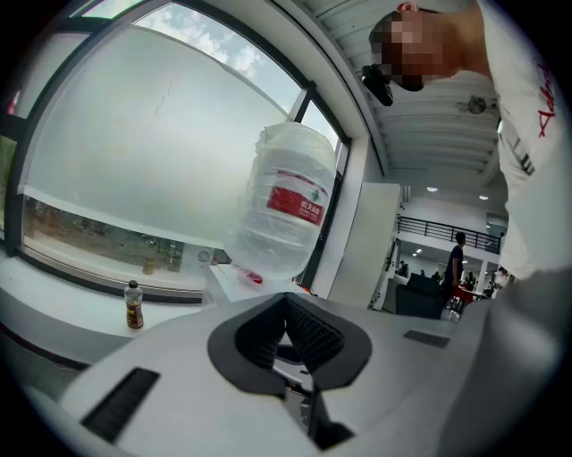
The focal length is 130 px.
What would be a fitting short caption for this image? Gripper view of a water jug by a window
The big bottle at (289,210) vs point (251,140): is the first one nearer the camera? yes
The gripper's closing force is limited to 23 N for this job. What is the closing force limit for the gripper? The gripper's closing force is limited to 23 N.
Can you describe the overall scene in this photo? A fisheye view looks past a dark gripper toward a large window with a pale blind, where a big clear water jug with a red label and a small drink bottle stand. A person in a white shirt leans in at the upper right, with their face blurred out. Behind them is a bright indoor space with a railed upper level and other people in the distance.
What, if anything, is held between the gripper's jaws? Nothing
